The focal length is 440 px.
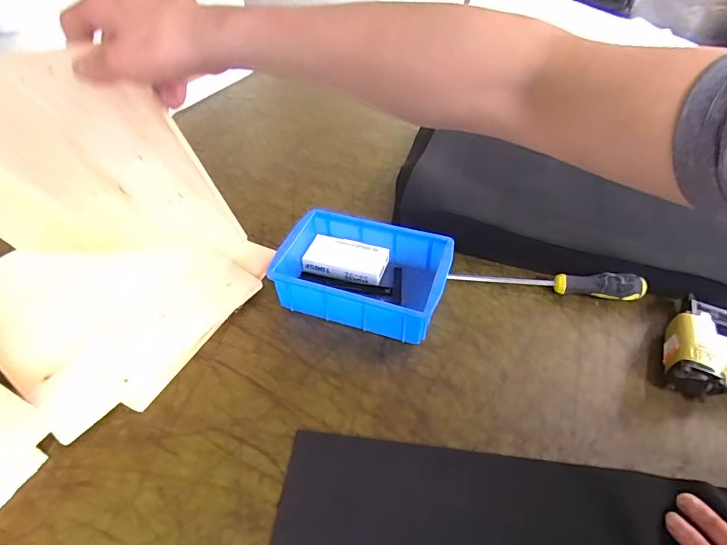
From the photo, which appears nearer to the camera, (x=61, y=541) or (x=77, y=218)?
(x=61, y=541)

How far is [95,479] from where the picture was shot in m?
0.402

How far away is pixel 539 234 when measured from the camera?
0.593m

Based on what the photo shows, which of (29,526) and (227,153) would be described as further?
(227,153)

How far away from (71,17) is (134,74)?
0.061 metres

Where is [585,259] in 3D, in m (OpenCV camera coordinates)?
(0.294, -0.018, 0.582)

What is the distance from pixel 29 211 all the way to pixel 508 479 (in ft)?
1.957

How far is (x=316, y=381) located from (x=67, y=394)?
247 mm

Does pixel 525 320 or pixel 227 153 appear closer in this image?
pixel 525 320

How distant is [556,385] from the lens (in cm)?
47.8

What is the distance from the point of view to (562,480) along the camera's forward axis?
41.6cm

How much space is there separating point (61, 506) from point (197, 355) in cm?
17.7

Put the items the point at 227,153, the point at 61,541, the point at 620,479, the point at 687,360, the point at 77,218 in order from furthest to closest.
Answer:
the point at 227,153 > the point at 77,218 > the point at 687,360 > the point at 620,479 > the point at 61,541

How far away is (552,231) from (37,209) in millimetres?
641

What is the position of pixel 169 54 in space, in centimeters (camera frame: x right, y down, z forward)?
(-13.5, -15.1, 30.4)

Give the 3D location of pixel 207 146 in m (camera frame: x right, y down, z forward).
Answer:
(-0.288, -0.233, 0.807)

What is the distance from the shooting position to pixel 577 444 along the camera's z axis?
436mm

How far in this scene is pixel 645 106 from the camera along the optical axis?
0.236 m

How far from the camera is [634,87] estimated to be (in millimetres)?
238

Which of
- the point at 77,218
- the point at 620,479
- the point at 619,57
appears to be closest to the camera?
the point at 619,57

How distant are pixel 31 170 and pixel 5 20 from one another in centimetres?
79.7

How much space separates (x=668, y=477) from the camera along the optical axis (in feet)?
1.371

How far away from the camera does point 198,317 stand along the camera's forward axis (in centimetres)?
53.0
